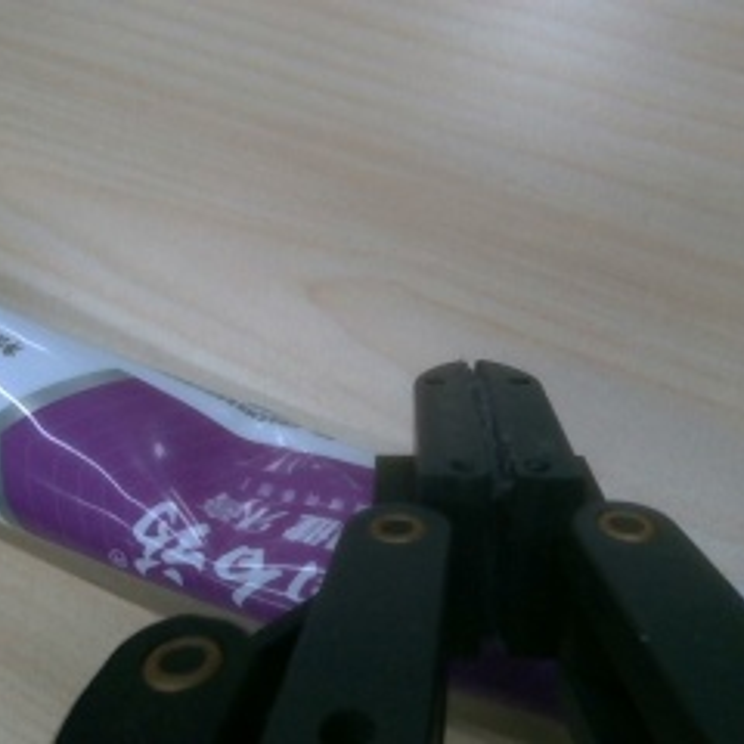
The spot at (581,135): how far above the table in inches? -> Measured up from the table, the spot at (581,135) is at 0.0 in.
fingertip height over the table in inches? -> To bring its tips level with the table, the hand must descend 1.1 in.
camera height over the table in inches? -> The camera is 5.3 in above the table.
